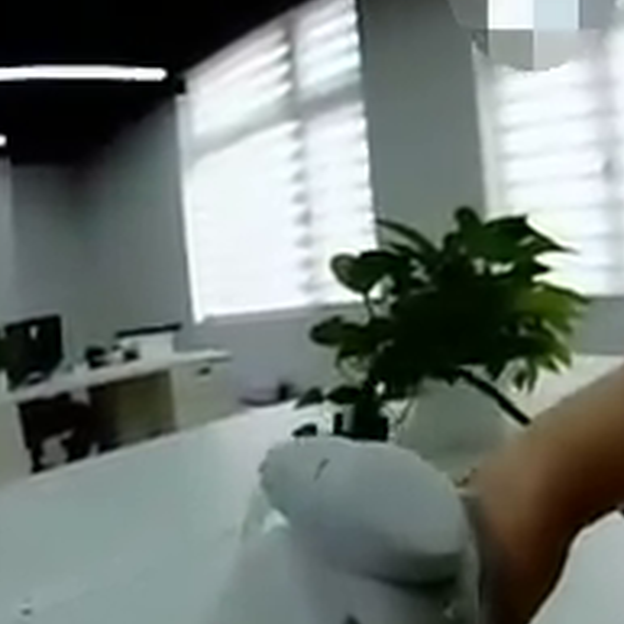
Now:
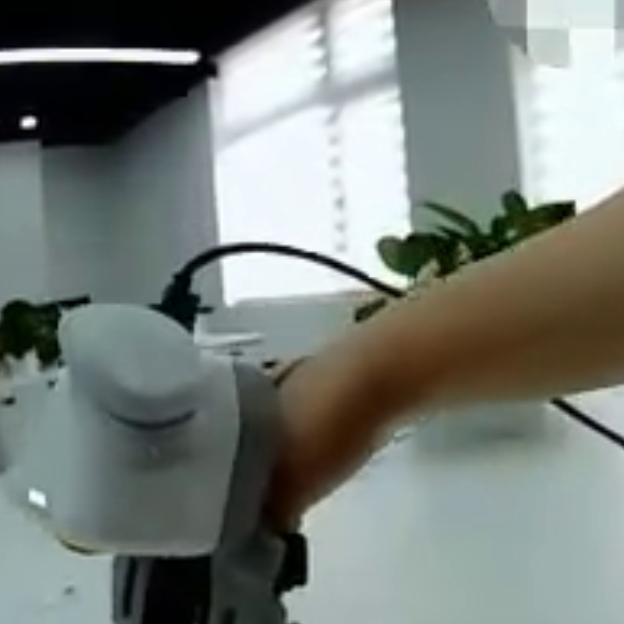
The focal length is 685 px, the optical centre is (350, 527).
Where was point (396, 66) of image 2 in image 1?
[359, 80]
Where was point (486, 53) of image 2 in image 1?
[448, 67]
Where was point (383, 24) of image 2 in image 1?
[347, 39]
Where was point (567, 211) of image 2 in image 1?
[521, 228]
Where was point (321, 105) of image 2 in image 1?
[286, 120]
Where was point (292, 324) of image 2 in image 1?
[258, 342]
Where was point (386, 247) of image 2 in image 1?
[340, 264]
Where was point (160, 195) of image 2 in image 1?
[127, 213]
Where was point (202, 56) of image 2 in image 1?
[169, 73]
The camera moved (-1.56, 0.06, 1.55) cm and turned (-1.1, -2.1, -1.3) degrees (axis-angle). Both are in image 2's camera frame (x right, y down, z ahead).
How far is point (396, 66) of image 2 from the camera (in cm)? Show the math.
Same point in image 1: (359, 80)
Lens distortion: too large to triangulate
Depth by eye ≈ 265.5 cm
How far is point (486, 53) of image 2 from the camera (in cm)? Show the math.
Same point in image 1: (448, 67)
Lens distortion: too large to triangulate
Depth by eye ≈ 232.2 cm
